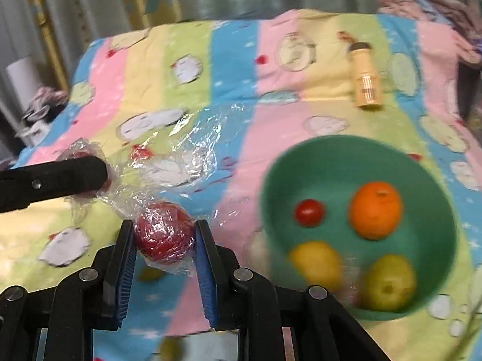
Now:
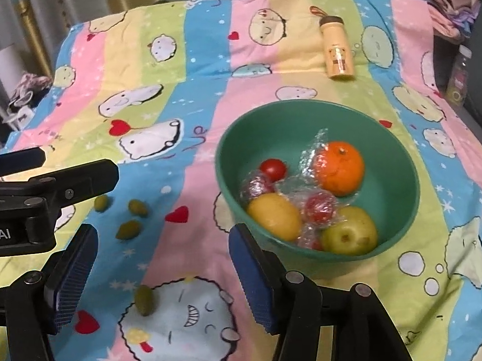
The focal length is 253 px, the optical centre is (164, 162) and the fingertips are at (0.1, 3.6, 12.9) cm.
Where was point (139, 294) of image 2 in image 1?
[163, 345]
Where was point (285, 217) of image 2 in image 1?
[325, 265]
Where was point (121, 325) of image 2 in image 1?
out of view
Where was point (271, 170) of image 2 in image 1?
[310, 212]
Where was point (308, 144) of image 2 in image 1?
[347, 184]
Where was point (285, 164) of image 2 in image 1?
[324, 205]
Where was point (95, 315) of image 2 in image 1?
out of view
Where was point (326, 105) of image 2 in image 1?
[367, 142]
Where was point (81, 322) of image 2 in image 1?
out of view
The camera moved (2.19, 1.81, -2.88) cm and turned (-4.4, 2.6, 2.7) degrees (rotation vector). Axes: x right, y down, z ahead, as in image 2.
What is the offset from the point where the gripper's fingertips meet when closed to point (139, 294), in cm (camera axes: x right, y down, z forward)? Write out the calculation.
Same point in image 1: (163, 345)
Lens distortion: too large to triangulate
Depth ≈ 21.2 cm
Right of the camera ≈ -2.3 cm
Down from the camera ≈ 12.3 cm
From the fingertips = (right, down, depth) - fingertips = (-2.3, 12.3, 21.2) - (0.1, 3.6, 12.9) = (-2.4, 8.7, 8.3) cm
Between the fingers? no
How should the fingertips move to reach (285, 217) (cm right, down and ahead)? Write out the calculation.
Same point in image 1: (325, 265)
Lens distortion: too large to triangulate
Depth ≈ 19.5 cm
Right of the camera ≈ 10.3 cm
Down from the camera ≈ 4.7 cm
From the fingertips = (right, down, depth) - fingertips = (10.3, 4.7, 19.5) - (0.1, 3.6, 12.9) = (10.2, 1.1, 6.6) cm
Between the fingers? no
